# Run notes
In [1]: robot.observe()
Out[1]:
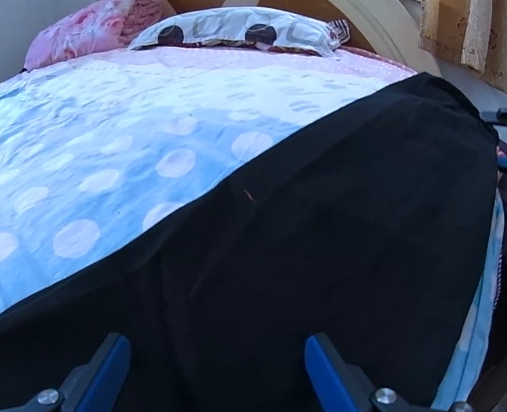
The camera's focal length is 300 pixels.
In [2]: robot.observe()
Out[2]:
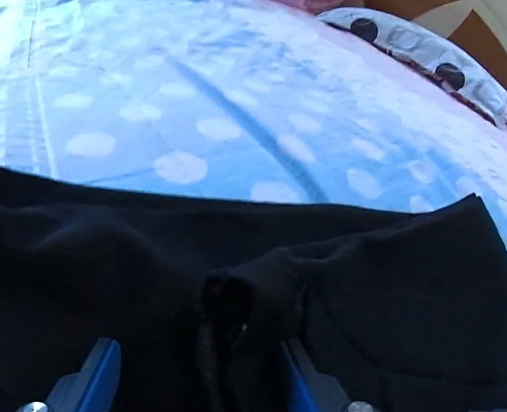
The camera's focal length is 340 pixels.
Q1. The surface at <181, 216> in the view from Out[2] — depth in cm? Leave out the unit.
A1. 15

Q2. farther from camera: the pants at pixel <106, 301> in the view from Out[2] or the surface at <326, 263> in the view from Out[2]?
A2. surface at <326, 263> in the view from Out[2]

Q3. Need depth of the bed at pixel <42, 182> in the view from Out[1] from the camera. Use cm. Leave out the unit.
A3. 20

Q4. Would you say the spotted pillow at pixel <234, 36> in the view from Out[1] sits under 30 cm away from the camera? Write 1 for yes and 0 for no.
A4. 0

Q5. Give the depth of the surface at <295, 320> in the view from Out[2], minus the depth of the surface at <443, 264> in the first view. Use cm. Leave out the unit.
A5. -2

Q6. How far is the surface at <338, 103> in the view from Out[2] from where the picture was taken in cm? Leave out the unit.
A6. 36

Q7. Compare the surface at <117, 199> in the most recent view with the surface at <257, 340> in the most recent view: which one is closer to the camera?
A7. surface at <257, 340> in the most recent view

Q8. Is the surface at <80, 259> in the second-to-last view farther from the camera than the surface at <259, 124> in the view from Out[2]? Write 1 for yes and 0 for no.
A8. 0

